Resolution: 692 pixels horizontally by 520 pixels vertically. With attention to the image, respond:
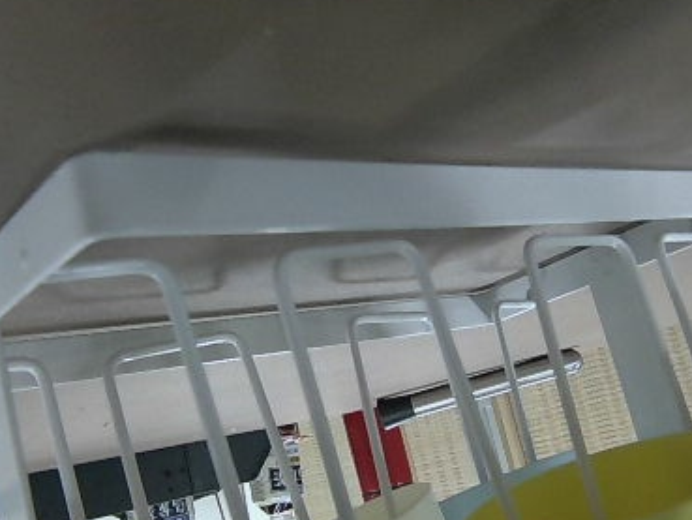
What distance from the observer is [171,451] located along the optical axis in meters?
0.80

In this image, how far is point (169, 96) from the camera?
131mm

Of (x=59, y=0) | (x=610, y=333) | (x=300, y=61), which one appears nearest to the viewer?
(x=59, y=0)

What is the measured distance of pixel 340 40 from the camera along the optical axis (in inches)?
4.98

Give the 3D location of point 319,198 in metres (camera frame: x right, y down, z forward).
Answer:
(-0.005, -0.012, 0.165)

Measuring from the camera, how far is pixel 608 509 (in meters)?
0.23

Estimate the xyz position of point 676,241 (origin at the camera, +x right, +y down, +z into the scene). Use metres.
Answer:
(0.112, -0.006, 0.294)

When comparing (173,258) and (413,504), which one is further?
(413,504)

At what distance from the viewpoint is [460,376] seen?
0.21 m

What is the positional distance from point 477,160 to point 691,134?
61 mm

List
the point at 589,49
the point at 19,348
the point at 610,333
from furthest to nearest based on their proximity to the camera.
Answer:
the point at 610,333
the point at 19,348
the point at 589,49

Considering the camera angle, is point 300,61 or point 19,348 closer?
point 300,61

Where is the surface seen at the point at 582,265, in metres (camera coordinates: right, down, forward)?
(0.088, 0.002, 0.324)

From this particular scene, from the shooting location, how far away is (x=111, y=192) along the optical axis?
0.461ft

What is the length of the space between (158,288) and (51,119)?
0.11 meters

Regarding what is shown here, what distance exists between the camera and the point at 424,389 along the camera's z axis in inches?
34.10

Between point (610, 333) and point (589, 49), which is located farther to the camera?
point (610, 333)

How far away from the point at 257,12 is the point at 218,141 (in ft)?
0.14

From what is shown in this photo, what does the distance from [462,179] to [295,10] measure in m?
0.08

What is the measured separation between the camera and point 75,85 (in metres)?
0.12

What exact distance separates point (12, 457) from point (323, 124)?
9.0 cm

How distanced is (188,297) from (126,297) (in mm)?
23

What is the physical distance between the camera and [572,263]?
12.98 inches
